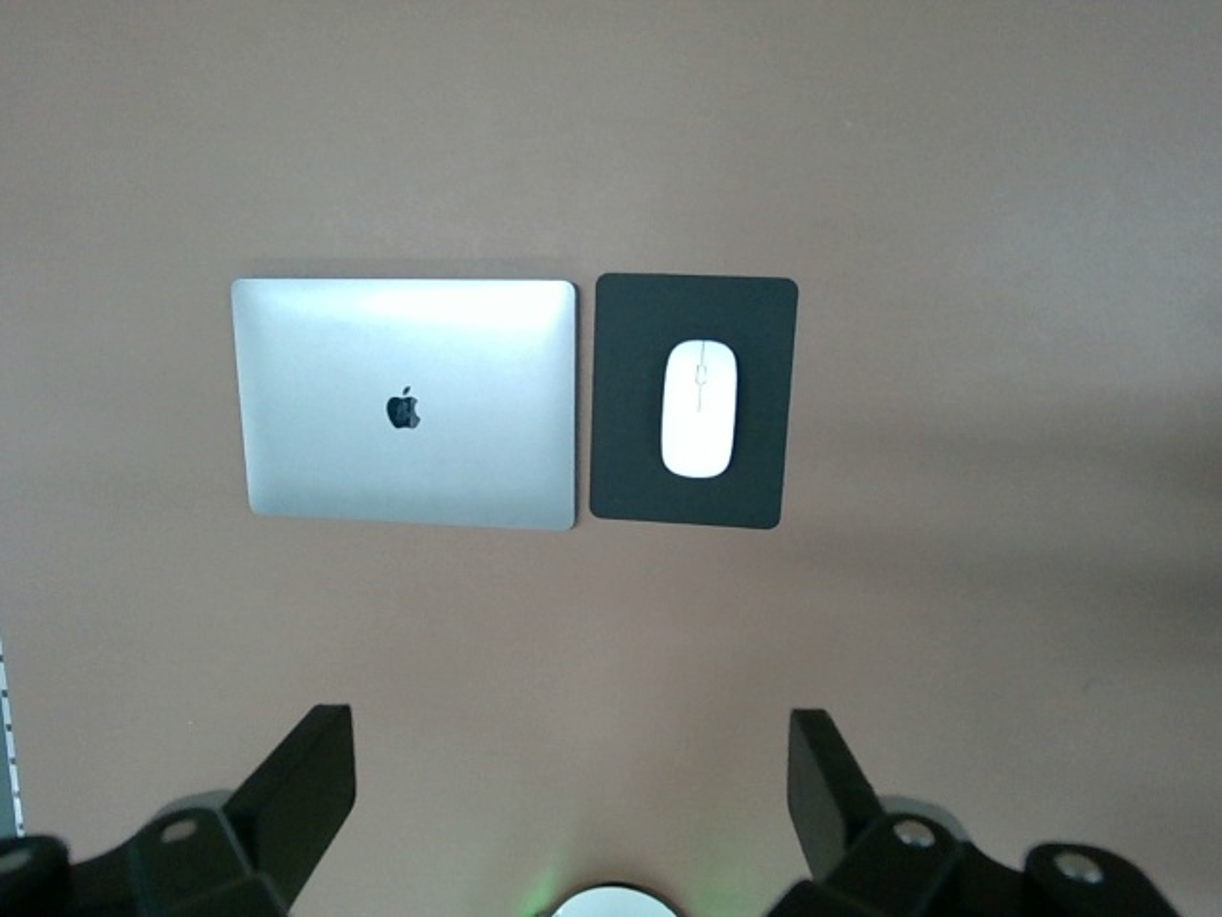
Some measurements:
Which one is physically more compact, the mouse or the silver laptop? mouse
The silver laptop is the destination. Which way should the mouse be pushed: left or right? left
